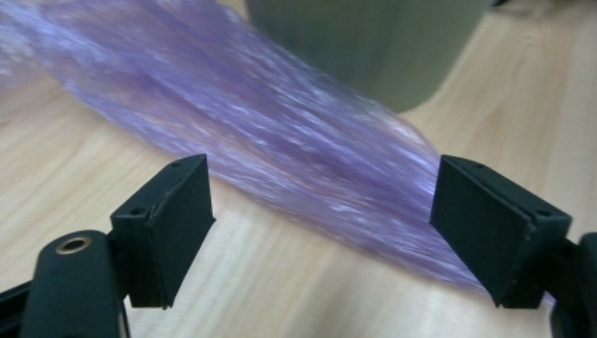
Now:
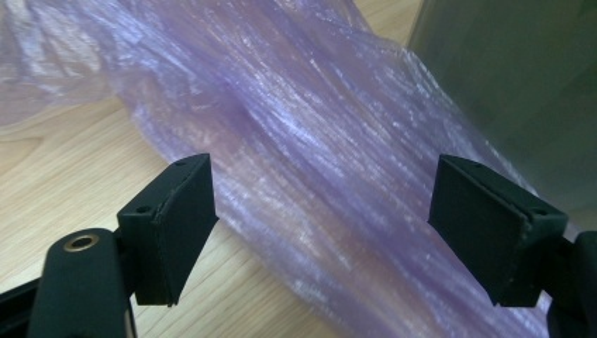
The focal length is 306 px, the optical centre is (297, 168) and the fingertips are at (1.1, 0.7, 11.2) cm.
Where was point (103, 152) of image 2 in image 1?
[52, 122]
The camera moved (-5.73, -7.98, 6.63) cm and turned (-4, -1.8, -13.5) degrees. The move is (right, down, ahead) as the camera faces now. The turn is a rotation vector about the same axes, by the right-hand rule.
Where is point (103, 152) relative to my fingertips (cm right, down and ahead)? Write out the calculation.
Same point in image 1: (52, 122)
Lens distortion: small
With the camera's turn undone = (52, 122) rotated by (4, 1.8, 13.5) degrees = (83, 47)
Disparity in y = 47 - 152 = -105 px
Pixels from centre = 47 - 168 = -121 px
Depth = (focal length * move down - pixels from centre * move ahead) / disparity = (306 * (-7.98) - (-121) * 6.63) / (-105) = (-2441.88 - (-802.23)) / (-105) = -1639.65 / (-105) = 15.6 cm
Right of the camera = (x - centre x) * depth / focal length = (103 - 297) * 15.6 / 306 = -9.9 cm
Down from the camera = (y - centre y) * depth / focal length = (152 - 168) * 15.6 / 306 = -0.8 cm
Offset = (right, down, depth) - fingertips = (-9.9, -0.8, 15.6) - (1.1, 0.7, 11.2) = (-11.0, -1.5, 4.4) cm
Would the fingertips close on that exact spot? no
